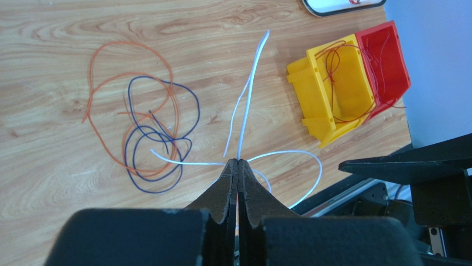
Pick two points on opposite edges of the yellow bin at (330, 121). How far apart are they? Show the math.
Actual size ≈ 13.0 cm
Edge pixels: (299, 103), (367, 80)
Size in pixels = √((367 − 299)² + (103 − 80)²) = 72 px
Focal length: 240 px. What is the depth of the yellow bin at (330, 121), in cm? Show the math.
Distance from the camera = focal length × actual size / size in pixels = 240 × 13.0 / 72 = 43.3 cm
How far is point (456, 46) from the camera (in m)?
0.546
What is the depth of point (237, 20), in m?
0.421
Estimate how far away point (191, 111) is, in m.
0.387
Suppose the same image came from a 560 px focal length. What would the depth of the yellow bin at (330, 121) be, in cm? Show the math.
Distance from the camera = focal length × actual size / size in pixels = 560 × 13.0 / 72 = 101.1 cm
